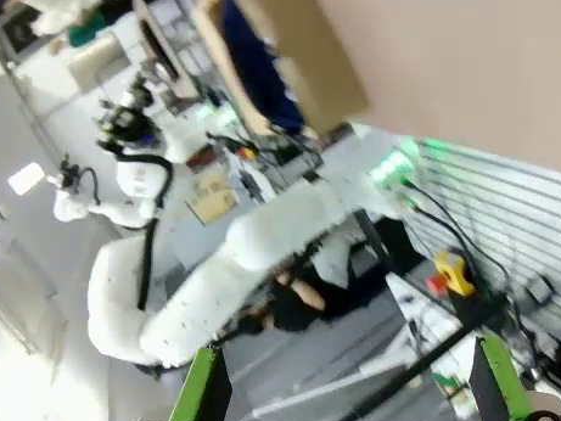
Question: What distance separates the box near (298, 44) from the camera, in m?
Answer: Depth: 0.5 m.

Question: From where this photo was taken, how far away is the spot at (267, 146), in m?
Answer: Estimated at 2.5 m.

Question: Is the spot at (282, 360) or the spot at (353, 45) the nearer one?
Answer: the spot at (353, 45)

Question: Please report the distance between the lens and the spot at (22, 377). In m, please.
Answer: 2.1 m or so.

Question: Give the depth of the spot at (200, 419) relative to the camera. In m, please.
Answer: About 0.1 m from the camera.

